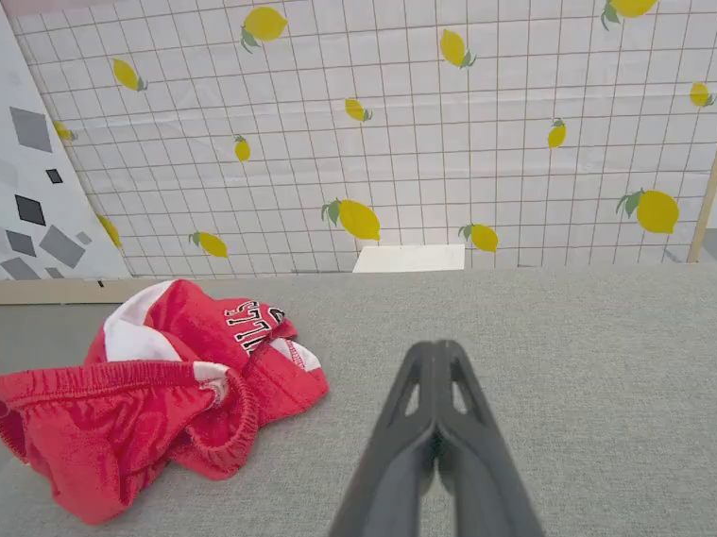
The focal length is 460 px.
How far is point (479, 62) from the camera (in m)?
0.773
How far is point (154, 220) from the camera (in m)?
1.007
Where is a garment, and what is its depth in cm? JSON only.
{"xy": [196, 371], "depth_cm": 27.1}
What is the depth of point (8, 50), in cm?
81.3
